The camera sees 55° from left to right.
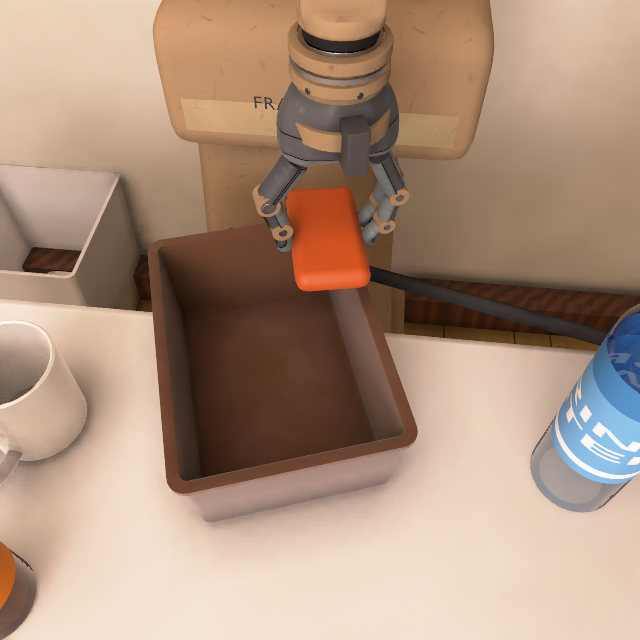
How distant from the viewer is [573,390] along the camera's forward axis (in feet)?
1.358

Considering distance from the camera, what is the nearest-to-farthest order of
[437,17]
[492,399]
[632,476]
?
[632,476] → [437,17] → [492,399]

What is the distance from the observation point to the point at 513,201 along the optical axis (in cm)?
127.1

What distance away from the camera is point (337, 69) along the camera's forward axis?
1.082ft

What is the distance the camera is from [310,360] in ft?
1.810

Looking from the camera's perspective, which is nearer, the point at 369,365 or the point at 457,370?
the point at 369,365

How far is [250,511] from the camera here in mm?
464

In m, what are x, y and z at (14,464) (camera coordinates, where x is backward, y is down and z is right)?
(-0.473, 0.112, -0.236)

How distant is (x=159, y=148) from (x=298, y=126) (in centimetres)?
97.5

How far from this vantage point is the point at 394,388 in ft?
1.432

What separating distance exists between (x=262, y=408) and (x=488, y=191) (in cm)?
90.1

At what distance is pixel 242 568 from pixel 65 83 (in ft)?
3.414

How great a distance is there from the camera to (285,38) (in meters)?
0.489

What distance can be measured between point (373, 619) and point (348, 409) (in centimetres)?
16.3

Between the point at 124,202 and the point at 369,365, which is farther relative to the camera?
the point at 124,202

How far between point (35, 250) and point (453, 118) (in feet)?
4.251

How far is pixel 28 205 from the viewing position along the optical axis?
56.02 inches

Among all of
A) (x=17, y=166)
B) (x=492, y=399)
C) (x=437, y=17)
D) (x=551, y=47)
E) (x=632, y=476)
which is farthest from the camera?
(x=17, y=166)

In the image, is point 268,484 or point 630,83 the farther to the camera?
point 630,83

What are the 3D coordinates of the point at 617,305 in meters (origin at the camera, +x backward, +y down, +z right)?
(-1.426, -0.034, 0.693)

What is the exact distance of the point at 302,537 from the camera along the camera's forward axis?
46.2 cm

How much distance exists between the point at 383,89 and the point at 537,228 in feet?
3.455

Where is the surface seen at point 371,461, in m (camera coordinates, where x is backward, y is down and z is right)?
(-0.433, 0.100, 0.036)
